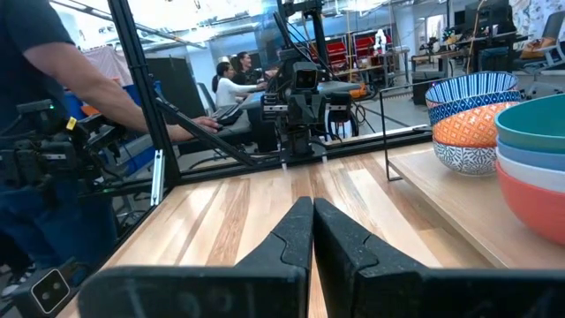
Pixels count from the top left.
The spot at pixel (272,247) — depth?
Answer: ~6.8 cm
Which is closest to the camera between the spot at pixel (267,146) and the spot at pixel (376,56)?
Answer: the spot at pixel (267,146)
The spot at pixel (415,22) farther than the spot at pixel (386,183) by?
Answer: ~377.7 cm
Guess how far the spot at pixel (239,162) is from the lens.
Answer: ~78.6 cm
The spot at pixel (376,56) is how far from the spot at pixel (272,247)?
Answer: ~483.2 cm
